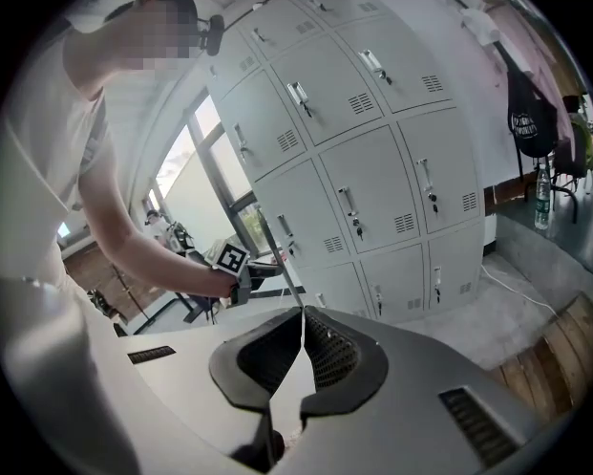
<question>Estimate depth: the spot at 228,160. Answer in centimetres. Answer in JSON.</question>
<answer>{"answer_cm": 137.1}</answer>
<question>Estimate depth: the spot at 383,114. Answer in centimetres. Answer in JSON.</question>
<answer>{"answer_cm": 33.1}</answer>
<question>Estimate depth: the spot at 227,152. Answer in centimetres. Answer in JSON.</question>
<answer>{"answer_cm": 133.5}</answer>
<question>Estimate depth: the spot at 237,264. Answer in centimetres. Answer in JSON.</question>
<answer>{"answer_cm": 29.4}</answer>
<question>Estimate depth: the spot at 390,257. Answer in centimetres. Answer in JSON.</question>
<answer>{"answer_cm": 51.8}</answer>
